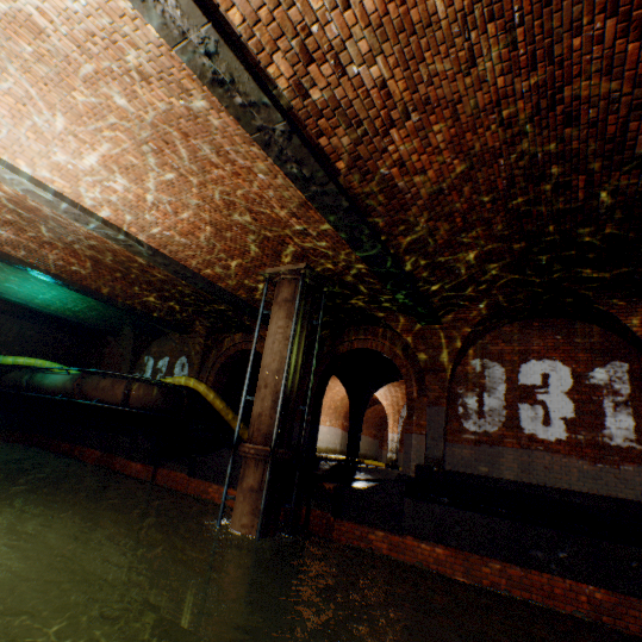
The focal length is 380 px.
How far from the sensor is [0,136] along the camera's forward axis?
5.74 m

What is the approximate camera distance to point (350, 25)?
3.80m

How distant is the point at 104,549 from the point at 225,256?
1078 cm

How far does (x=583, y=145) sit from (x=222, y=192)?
17.6 feet

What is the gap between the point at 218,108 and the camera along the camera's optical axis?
15.5 feet

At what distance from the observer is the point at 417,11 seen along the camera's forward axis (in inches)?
146

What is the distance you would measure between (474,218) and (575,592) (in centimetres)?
637

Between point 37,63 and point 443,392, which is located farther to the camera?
point 443,392

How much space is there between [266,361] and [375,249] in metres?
3.71

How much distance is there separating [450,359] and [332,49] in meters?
8.34

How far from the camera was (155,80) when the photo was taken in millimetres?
4570

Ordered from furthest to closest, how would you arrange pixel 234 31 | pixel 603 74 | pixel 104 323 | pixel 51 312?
pixel 104 323 → pixel 51 312 → pixel 603 74 → pixel 234 31

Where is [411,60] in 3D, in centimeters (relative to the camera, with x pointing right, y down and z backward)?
(95, -279, -414)

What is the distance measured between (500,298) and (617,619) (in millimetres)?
6003

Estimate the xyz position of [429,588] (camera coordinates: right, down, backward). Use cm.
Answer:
(206, 515, -747)

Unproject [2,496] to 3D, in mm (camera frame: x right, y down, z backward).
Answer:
(-13836, 7593, -15723)

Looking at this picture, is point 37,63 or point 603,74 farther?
point 37,63

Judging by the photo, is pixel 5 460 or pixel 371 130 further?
pixel 5 460

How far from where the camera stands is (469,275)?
838 centimetres

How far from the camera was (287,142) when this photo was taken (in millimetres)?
4852

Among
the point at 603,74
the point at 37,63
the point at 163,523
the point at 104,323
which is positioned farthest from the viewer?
the point at 104,323

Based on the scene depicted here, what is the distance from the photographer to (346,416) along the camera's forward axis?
26.6 meters

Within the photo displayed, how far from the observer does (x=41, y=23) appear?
13.7ft
